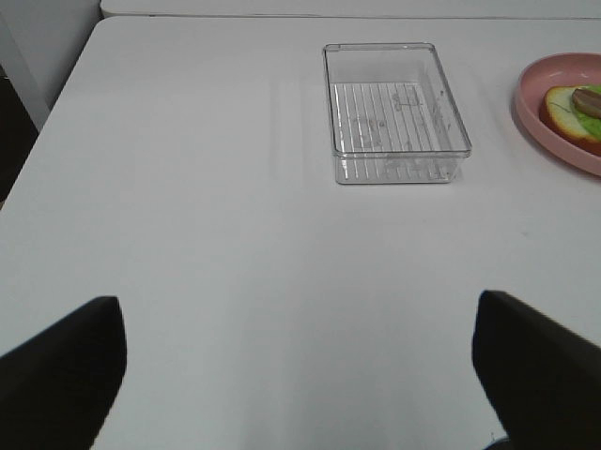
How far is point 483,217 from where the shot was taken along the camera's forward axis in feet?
1.49

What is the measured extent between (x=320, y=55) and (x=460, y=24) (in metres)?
0.22

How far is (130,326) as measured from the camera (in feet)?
1.23

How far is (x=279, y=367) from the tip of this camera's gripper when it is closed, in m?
0.25

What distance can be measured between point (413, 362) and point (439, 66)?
33.0 cm

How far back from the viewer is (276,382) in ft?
1.14

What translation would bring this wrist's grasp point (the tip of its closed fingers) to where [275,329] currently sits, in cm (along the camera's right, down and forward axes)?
(-1.9, 7.0, 25.4)

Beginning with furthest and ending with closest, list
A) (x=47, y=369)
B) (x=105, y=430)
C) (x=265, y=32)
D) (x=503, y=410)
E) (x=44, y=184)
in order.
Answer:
(x=265, y=32) → (x=44, y=184) → (x=105, y=430) → (x=503, y=410) → (x=47, y=369)

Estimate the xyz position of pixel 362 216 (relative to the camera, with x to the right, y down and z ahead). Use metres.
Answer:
(0.063, 0.011, 0.452)

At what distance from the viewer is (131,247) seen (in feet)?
1.39

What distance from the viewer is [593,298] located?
398 millimetres

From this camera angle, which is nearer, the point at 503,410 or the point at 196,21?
the point at 503,410

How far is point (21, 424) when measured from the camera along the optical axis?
7.7 cm

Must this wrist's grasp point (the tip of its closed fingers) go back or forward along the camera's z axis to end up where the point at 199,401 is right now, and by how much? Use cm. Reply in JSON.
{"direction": "forward", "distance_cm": 21.9}

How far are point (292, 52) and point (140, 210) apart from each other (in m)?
0.31

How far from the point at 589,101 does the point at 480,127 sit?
0.12m

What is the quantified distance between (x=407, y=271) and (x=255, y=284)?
0.13 metres

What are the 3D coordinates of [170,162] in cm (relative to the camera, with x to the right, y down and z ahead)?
(-13.7, -4.5, 49.4)

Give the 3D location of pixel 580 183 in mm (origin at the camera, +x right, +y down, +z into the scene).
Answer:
(291, -22, 483)

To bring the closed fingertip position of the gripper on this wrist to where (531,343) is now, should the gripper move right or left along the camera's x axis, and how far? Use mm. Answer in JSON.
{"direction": "right", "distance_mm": 48}

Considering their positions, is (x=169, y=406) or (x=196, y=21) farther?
(x=196, y=21)

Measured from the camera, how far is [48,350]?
8.9 cm

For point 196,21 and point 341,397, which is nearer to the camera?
point 341,397

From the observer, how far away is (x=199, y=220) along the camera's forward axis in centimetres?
44.5

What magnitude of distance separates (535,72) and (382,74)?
18.5cm

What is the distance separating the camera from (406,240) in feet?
1.42

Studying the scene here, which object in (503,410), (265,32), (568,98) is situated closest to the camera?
(503,410)
